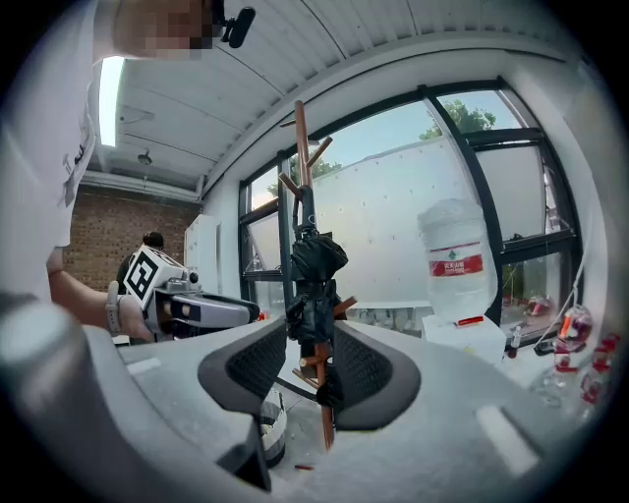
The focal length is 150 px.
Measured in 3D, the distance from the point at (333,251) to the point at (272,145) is 1.90 metres.
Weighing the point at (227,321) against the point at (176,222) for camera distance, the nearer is the point at (227,321).
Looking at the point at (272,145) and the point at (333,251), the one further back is the point at (272,145).
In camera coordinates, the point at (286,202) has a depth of 1.57 metres.
